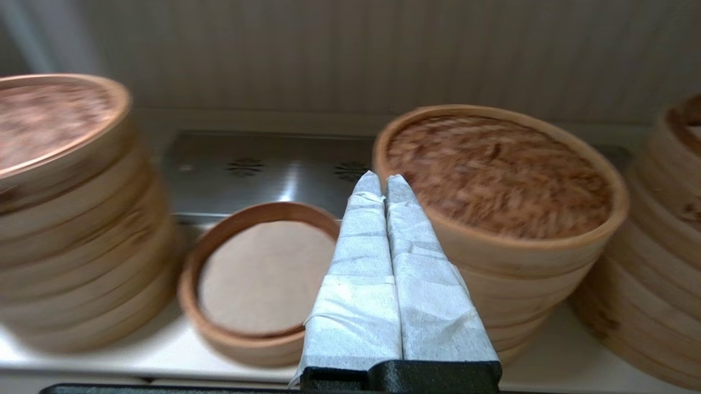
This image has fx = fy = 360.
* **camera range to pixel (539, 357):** 511 mm
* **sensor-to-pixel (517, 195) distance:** 380 mm
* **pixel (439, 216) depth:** 338 mm
